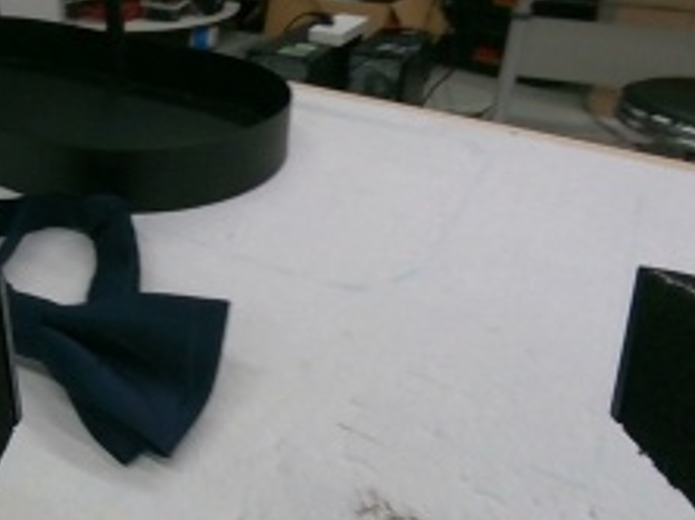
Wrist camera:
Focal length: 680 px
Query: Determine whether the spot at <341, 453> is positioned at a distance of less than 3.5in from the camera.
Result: no
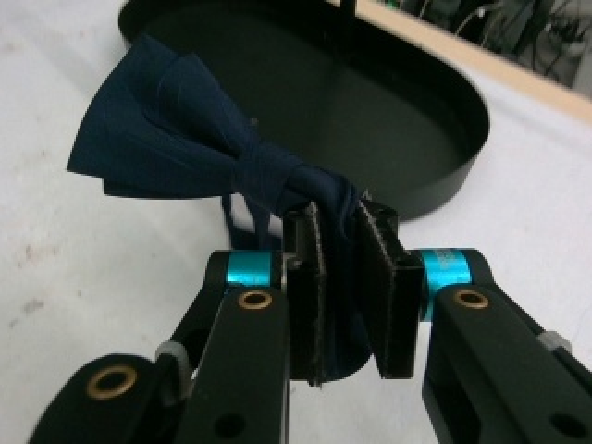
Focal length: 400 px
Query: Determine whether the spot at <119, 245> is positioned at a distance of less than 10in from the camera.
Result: yes
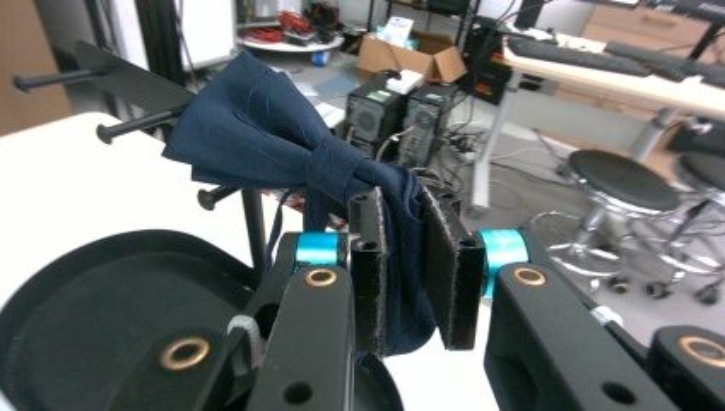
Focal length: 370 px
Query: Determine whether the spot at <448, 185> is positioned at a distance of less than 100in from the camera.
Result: yes
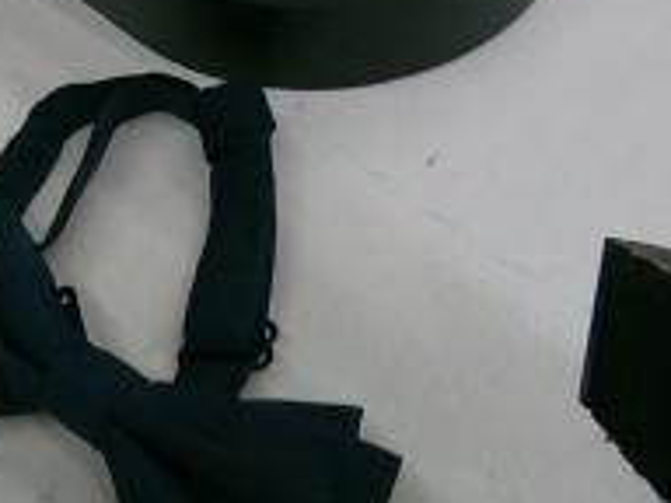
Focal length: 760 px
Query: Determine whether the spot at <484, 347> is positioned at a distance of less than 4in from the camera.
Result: no
